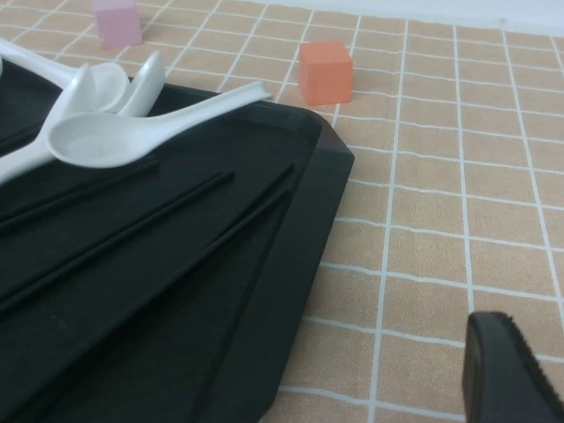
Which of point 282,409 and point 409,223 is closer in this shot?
point 282,409

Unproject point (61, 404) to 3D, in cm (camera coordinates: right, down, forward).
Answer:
(-9.9, 8.7, 25.7)

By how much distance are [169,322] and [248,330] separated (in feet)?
0.17

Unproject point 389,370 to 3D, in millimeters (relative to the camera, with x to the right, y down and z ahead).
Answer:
(53, 78, 266)

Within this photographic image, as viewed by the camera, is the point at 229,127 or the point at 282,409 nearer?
the point at 282,409

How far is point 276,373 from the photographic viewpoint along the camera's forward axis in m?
0.24

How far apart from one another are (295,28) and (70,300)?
385mm

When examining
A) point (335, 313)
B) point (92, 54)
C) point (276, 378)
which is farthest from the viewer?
point (92, 54)

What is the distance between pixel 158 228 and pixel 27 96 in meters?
0.19

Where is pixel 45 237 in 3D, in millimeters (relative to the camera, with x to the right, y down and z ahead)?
(-137, 15, 337)

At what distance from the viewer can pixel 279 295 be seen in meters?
0.27

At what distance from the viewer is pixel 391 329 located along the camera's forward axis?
285mm

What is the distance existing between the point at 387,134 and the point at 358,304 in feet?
0.57

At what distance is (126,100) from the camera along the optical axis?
0.40m

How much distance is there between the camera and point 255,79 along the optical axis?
19.45 inches

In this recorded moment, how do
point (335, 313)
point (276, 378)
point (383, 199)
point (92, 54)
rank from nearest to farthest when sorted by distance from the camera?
point (276, 378) < point (335, 313) < point (383, 199) < point (92, 54)

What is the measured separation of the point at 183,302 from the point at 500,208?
8.31 inches

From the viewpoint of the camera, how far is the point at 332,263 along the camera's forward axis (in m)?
0.32

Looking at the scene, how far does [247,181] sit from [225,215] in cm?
3.7

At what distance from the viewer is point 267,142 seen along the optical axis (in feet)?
1.36

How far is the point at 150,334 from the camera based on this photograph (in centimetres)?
28.4

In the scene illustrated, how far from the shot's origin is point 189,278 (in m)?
0.31

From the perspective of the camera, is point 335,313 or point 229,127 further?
point 229,127
